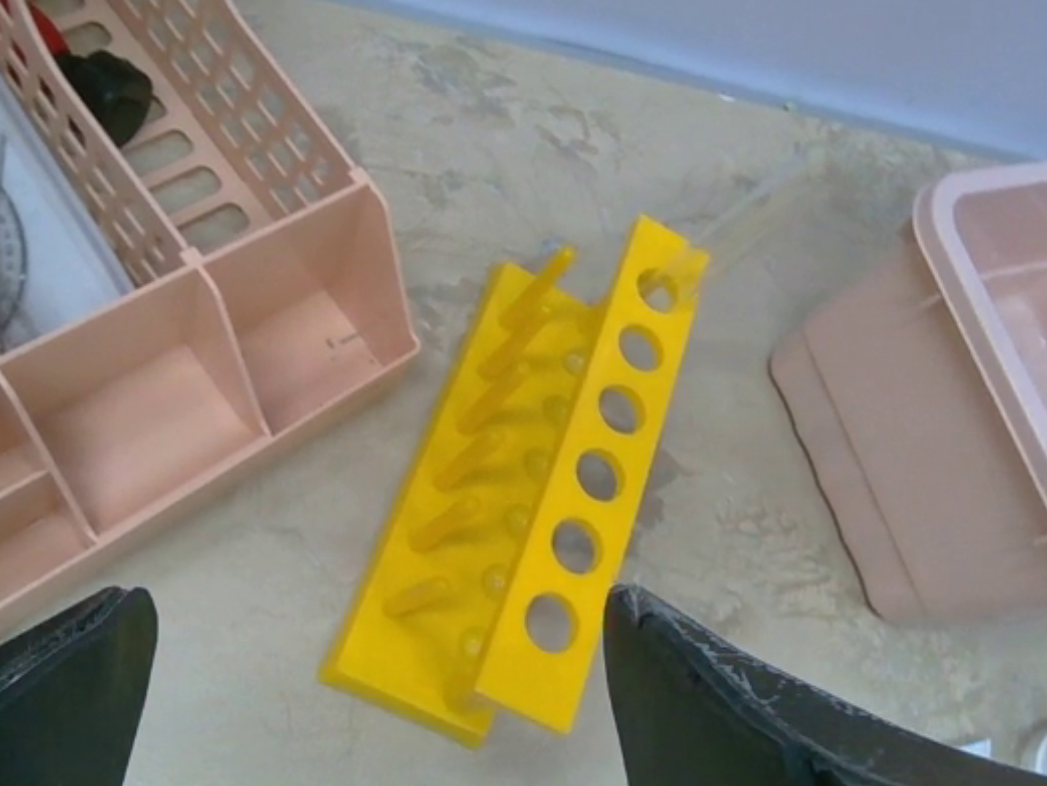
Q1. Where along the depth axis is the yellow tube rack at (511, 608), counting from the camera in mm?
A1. Around 307 mm.

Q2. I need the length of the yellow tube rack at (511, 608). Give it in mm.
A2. Around 242 mm.

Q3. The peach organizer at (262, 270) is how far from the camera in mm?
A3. Around 361 mm.

